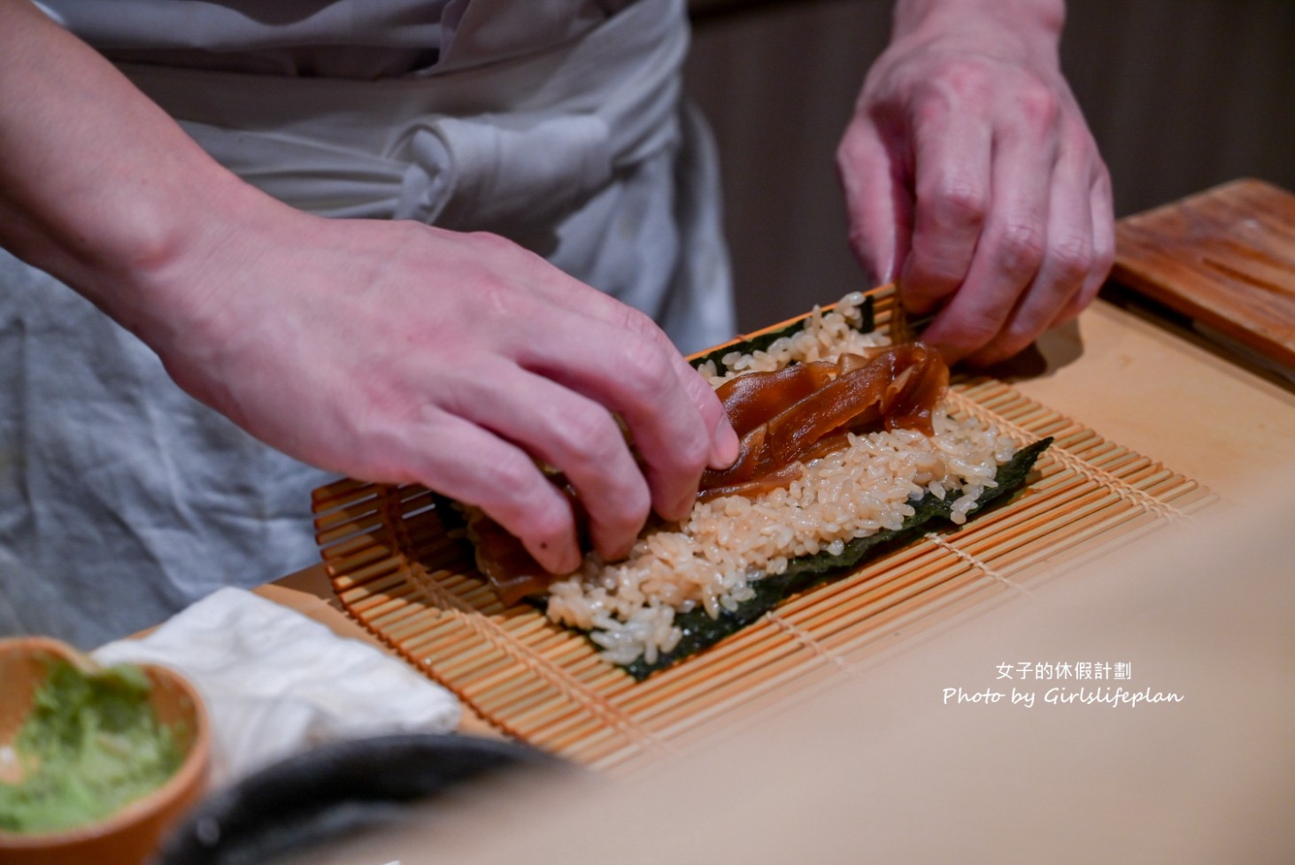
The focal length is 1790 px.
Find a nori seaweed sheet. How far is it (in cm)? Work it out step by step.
Position in the image: (800, 566)
Opposite edges: (542, 607), (1049, 442)
Size in pixels = √((1049 − 542)² + (607 − 442)²) = 533 px
True size ≈ 15.6 cm
Depth = focal length × true size / size in pixels = 1790 × 15.6 / 533 = 52.4 cm
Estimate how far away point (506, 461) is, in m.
0.48
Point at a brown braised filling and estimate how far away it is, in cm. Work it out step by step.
Position in the image: (766, 436)
Opposite edges: (480, 568), (942, 359)
Size in pixels = √((942 − 480)² + (568 − 359)²) = 507 px
True size ≈ 16.0 cm
Depth = focal length × true size / size in pixels = 1790 × 16.0 / 507 = 56.5 cm
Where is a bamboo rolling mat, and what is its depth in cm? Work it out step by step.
Position in the image: (766, 652)
Opposite edges: (397, 652), (1207, 496)
Size in pixels = √((1207 − 397)² + (652 − 496)²) = 825 px
True size ≈ 23.9 cm
Depth = focal length × true size / size in pixels = 1790 × 23.9 / 825 = 51.9 cm
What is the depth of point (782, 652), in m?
0.50
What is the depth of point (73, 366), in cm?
63.0
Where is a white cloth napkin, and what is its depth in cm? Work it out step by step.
Position in the image: (284, 682)
Opposite edges: (92, 652), (458, 720)
Size in pixels = √((458 − 92)² + (720 − 652)²) = 372 px
True size ≈ 9.8 cm
Depth = focal length × true size / size in pixels = 1790 × 9.8 / 372 = 47.2 cm
